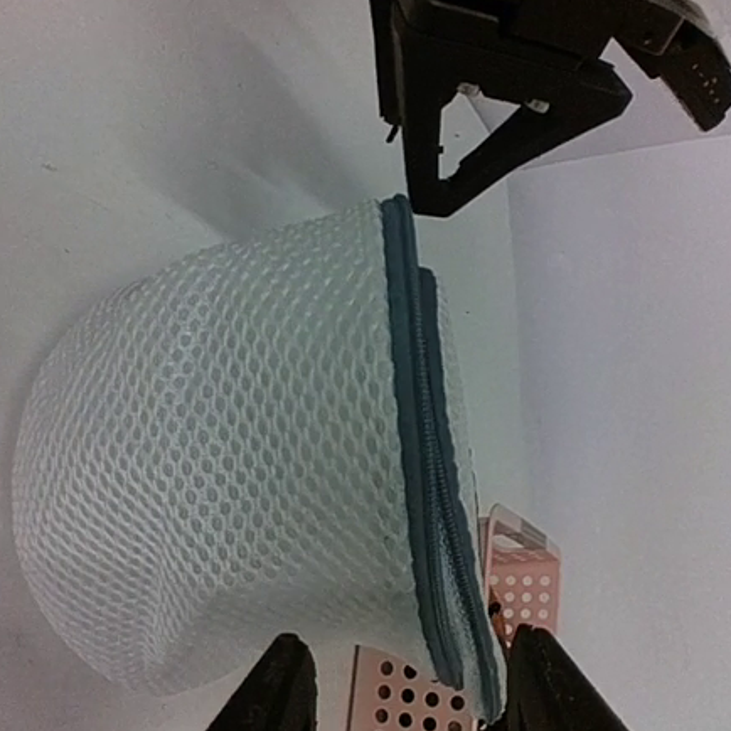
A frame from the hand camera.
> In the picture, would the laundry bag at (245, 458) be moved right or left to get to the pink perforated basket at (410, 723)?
Right
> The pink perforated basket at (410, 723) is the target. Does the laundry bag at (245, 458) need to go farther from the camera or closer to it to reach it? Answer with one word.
Farther
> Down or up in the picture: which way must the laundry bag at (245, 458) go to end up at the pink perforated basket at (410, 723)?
Down
